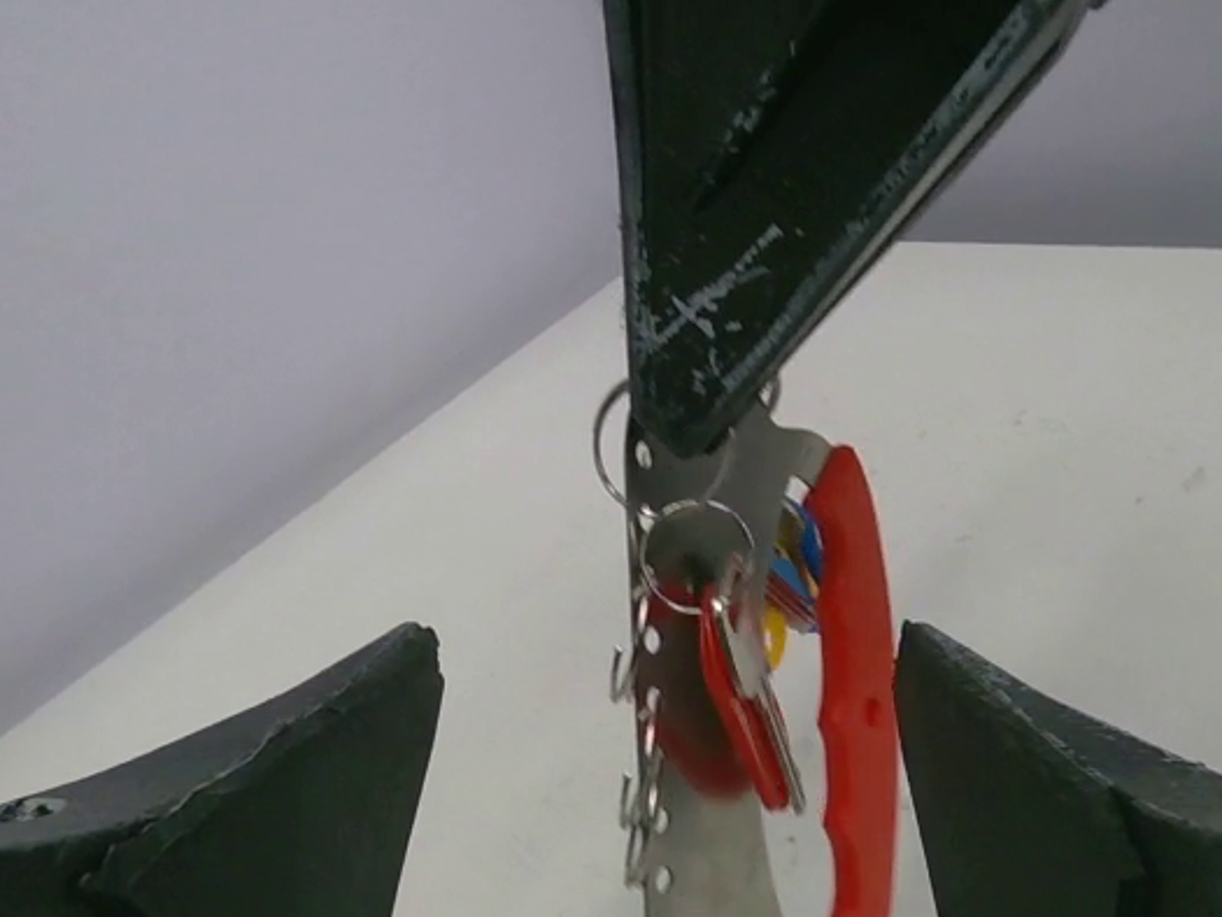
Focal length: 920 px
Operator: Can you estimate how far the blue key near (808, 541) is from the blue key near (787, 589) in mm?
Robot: 9mm.
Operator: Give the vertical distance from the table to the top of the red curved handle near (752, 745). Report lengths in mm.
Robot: 186mm.
